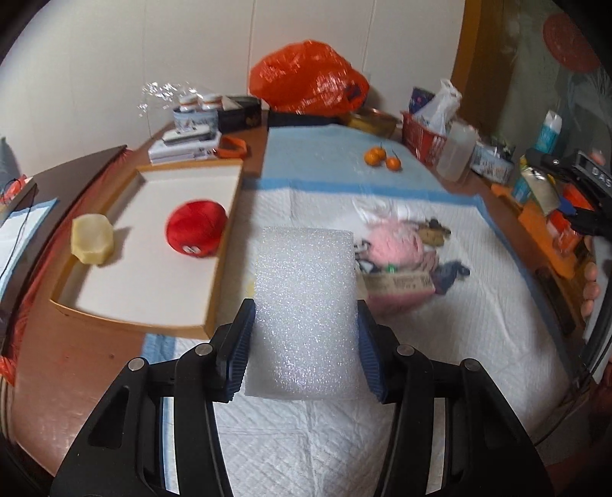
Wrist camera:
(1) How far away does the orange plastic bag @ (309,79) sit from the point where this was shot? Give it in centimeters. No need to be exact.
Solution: 48 centimeters
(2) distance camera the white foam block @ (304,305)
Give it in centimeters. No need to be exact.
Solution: 11 centimeters
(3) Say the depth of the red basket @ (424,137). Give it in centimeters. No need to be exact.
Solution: 50 centimeters
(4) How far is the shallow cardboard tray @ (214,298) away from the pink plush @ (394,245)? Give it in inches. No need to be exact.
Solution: 7 inches
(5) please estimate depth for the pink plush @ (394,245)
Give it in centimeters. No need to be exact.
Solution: 24 centimeters
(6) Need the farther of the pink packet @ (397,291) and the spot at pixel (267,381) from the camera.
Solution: the pink packet @ (397,291)
